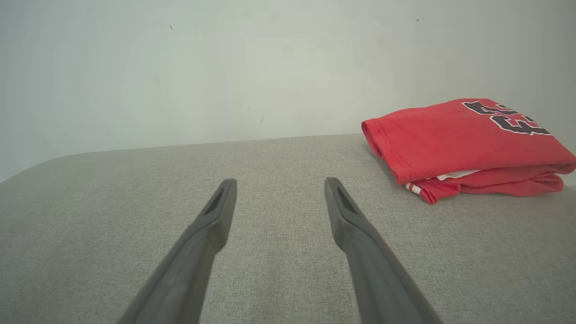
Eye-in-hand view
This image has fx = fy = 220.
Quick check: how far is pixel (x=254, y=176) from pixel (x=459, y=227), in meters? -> 0.253m.
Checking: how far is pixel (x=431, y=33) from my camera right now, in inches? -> 19.9in.
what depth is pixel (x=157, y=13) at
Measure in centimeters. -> 51.7cm.
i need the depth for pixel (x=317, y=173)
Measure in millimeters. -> 318mm.
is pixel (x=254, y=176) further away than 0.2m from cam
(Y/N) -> Y.
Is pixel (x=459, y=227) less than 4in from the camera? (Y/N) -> N.
